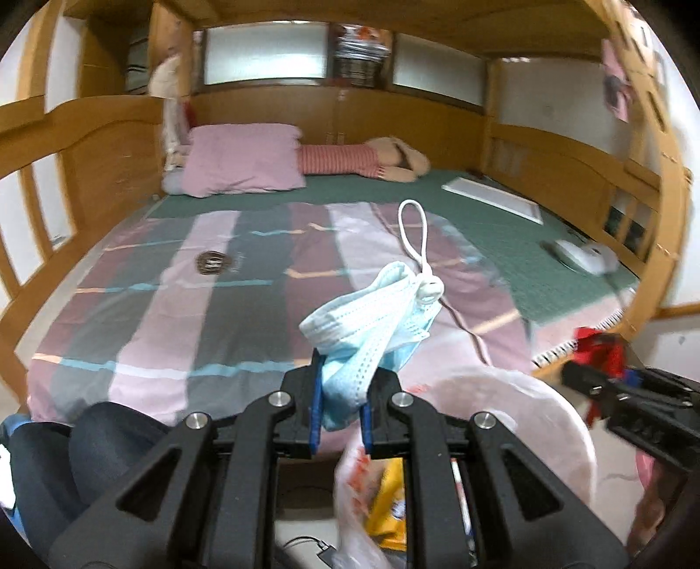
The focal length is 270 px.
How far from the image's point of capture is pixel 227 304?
42.8cm

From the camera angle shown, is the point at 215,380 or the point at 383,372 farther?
the point at 215,380

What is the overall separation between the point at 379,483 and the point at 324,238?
52.4 cm

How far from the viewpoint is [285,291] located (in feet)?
1.528

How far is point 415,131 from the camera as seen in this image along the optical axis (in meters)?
1.474

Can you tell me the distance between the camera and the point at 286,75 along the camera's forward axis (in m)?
1.224

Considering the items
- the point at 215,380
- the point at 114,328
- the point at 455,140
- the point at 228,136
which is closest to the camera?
the point at 215,380

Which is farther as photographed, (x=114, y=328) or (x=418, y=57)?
(x=418, y=57)

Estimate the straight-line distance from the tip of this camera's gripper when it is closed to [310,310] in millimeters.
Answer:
304

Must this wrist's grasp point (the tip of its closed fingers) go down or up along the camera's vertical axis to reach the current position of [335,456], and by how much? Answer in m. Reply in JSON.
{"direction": "down", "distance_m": 0.177}

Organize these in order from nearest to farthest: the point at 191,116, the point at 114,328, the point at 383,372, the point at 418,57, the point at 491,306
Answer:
1. the point at 383,372
2. the point at 114,328
3. the point at 491,306
4. the point at 191,116
5. the point at 418,57

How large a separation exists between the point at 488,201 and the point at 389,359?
1217mm

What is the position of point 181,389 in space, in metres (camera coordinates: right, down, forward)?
(-0.202, 0.140, 0.283)

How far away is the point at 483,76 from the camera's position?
4.266ft

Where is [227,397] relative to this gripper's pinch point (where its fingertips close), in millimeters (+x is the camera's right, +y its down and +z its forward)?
(-135, 106, 155)

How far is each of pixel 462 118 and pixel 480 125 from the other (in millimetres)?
168

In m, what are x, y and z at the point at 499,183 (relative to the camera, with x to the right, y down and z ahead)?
(1.088, -0.661, 1.502)

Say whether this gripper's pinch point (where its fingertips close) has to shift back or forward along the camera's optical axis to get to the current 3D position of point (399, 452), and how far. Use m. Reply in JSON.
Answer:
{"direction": "back", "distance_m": 0.068}

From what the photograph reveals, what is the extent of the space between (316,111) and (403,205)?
96.3 cm

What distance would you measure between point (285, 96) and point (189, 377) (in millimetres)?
1511

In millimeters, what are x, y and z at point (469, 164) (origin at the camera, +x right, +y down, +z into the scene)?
(948, -846, 1661)

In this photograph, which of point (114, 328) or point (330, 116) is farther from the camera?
point (330, 116)

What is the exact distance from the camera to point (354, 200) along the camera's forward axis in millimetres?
901

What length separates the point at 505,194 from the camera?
1241 millimetres

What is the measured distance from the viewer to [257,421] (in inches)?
2.54

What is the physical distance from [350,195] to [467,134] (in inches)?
49.31

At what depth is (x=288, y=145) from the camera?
3.484 feet
